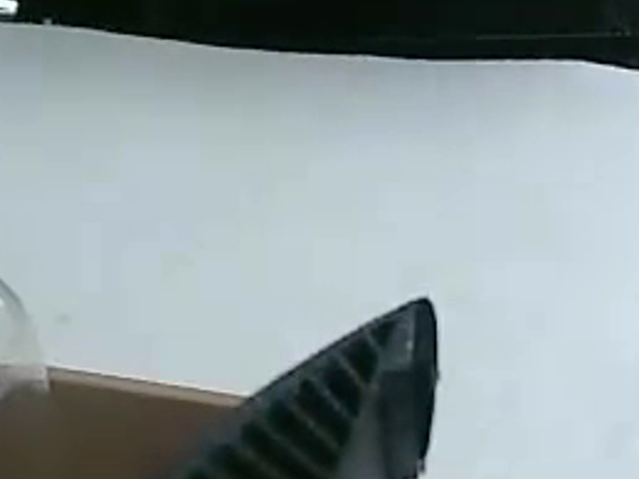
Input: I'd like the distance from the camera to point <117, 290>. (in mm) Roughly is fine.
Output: It's about 362mm away.
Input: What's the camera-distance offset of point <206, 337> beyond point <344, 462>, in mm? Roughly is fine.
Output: It's 234mm deeper.
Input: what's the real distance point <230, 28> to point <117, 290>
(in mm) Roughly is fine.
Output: I get 319mm.
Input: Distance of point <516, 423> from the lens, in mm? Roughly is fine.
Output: 314mm or so.
